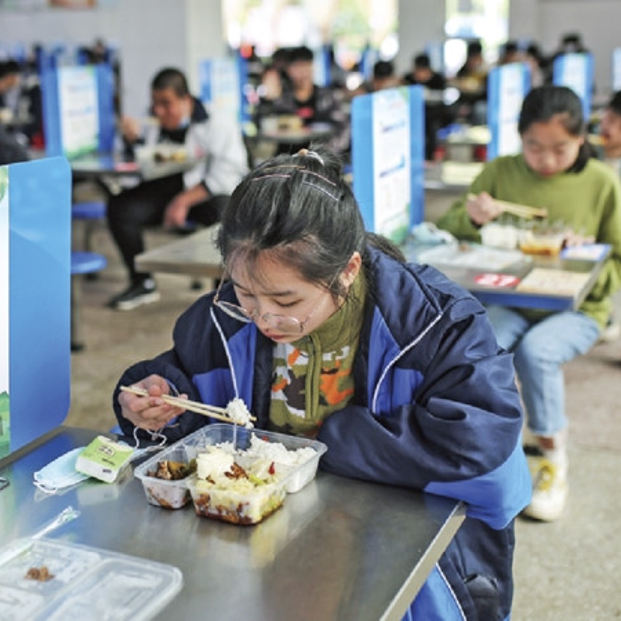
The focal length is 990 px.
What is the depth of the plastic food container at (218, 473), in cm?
139.0
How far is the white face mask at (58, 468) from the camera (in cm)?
145.8
